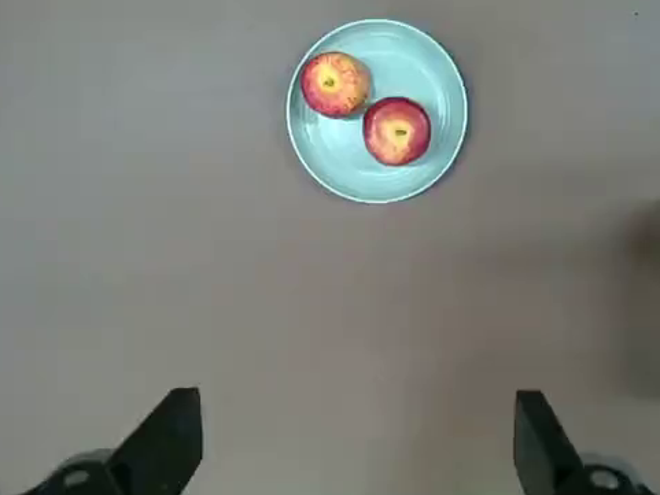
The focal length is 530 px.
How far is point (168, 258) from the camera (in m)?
0.65
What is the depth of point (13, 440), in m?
0.70
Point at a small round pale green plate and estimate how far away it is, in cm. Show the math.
Location: (409, 66)
Opposite edges: (377, 19), (377, 202)
Span in pixels = 202 - 19 = 183 px
Real span ≈ 19.9 cm
Distance = focal length × real span / span in pixels = 530 × 19.9 / 183 = 57.6 cm
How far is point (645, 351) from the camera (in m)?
0.65
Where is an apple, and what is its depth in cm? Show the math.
Location: (394, 122)
Opposite edges: (397, 98), (397, 165)
Span in pixels = 165 - 98 = 67 px
Real span ≈ 6.9 cm
Distance = focal length × real span / span in pixels = 530 × 6.9 / 67 = 54.6 cm
